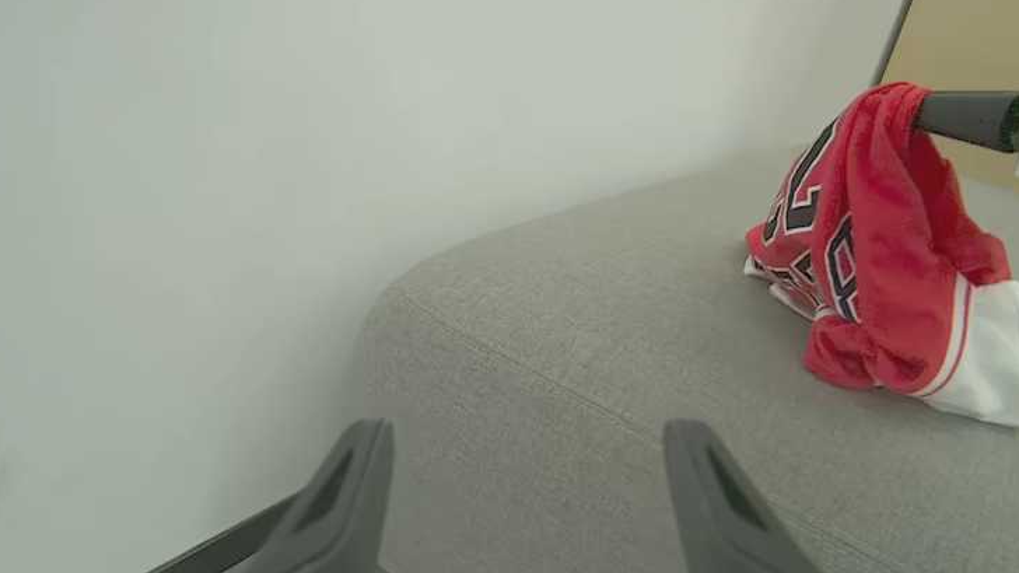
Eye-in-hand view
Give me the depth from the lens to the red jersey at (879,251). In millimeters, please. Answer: 349
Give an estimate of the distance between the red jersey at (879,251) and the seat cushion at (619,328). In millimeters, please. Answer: 153
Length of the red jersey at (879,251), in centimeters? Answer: 16.5
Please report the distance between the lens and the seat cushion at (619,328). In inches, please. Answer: 16.9
